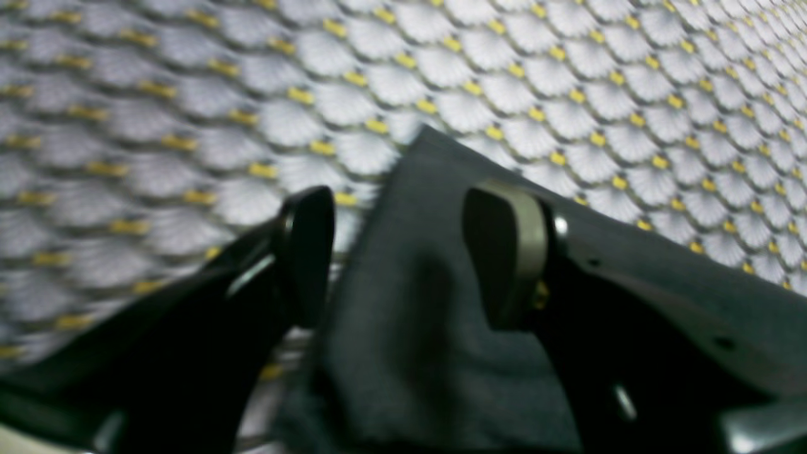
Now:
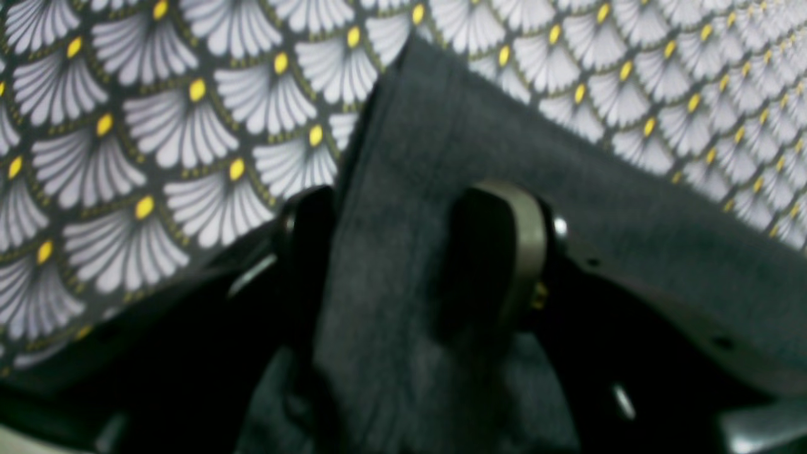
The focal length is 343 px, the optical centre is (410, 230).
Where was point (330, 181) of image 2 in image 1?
[346, 250]
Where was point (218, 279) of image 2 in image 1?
on the gripper
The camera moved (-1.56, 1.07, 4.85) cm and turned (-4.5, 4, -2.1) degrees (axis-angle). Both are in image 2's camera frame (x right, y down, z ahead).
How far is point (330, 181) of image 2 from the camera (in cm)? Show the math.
Match in image 1: (346, 250)
Lens distortion: small
Without the rotation = (346, 250) rotated by (4.5, -4, 2.1) degrees = (321, 220)
Shift in y = 220 − 181 = 39 px
Pixels from centre = 220 − 230 = -10 px
Depth = (focal length × move down − pixels from centre × move ahead) / shift = (343 × 1.07 − (-10) × 4.85) / 39 = (367.01 − (-48.5)) / 39 = 415.51 / 39 = 10.7 cm
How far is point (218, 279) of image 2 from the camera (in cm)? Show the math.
Match in image 1: it moves with the camera, so can't triangulate
Depth by eye ≈ 6.8 cm
